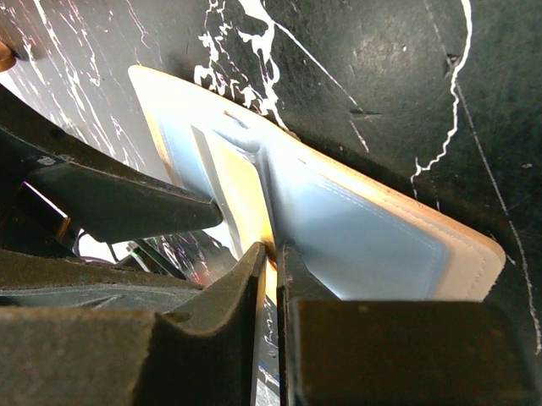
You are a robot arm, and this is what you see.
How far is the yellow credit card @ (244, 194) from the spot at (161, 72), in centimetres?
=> 6.6cm
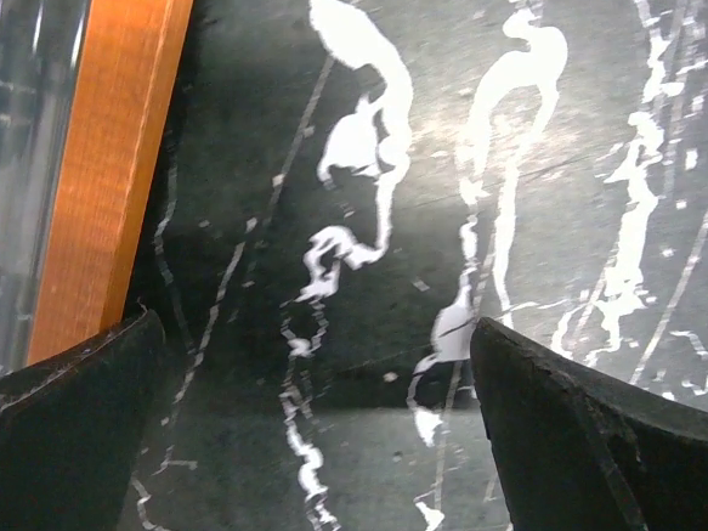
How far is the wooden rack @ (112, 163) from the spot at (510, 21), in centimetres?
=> 10.6cm
